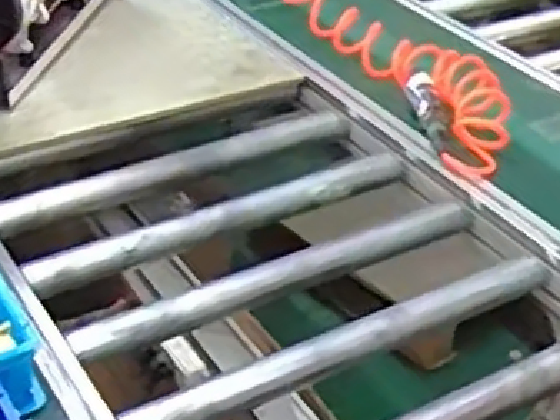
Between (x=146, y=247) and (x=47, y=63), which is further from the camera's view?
(x=47, y=63)

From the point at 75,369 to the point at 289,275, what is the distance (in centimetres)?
28.7

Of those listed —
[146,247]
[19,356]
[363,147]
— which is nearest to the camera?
[19,356]

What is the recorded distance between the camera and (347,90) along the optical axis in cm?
165.7

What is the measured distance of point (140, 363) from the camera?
4.494 ft

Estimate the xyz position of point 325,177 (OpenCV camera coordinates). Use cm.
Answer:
(6.5, -4.6, 140.2)

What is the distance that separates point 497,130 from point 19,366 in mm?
813

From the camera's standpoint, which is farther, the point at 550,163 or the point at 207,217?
the point at 550,163

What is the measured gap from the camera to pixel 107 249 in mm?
1210

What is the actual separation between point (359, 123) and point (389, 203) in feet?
0.584

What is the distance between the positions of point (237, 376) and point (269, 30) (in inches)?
34.65

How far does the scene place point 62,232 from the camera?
1.334 m

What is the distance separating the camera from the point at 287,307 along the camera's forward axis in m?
1.385

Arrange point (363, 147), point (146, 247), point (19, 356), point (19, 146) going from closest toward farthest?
point (19, 356) < point (146, 247) < point (19, 146) < point (363, 147)

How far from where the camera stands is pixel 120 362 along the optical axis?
1.359m

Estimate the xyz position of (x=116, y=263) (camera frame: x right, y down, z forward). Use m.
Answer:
(-0.209, 0.069, 1.216)

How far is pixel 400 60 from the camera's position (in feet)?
5.136

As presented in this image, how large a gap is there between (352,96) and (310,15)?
0.153 metres

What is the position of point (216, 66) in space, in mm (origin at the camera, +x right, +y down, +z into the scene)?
(-107, -239, 1616)

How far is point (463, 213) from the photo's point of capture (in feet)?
4.316

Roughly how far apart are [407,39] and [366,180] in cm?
27.8

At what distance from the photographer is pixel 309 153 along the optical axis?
1.545 meters
